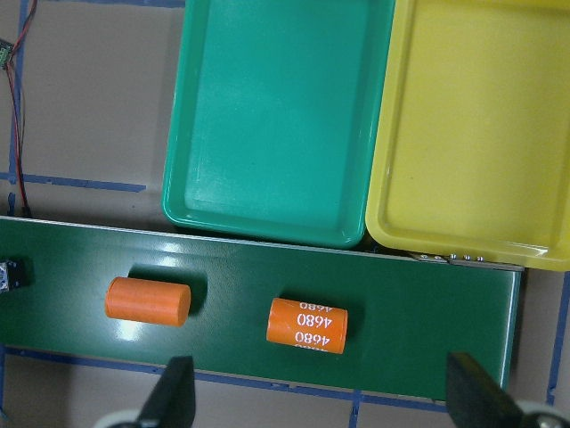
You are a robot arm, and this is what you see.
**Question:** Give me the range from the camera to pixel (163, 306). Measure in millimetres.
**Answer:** 442 mm

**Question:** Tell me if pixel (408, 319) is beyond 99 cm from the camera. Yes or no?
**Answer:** no

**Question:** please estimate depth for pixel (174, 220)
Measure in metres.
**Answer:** 0.514 m

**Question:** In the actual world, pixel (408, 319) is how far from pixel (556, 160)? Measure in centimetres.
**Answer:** 26.9 cm

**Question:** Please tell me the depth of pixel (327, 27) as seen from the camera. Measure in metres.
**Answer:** 0.513 m

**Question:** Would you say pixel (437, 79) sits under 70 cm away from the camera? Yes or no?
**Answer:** yes

